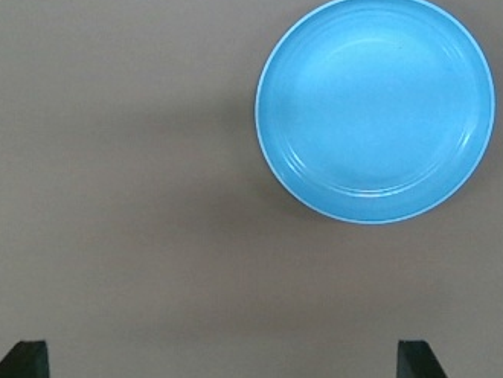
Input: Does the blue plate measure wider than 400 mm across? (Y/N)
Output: N
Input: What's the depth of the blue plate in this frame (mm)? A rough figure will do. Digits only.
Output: 508
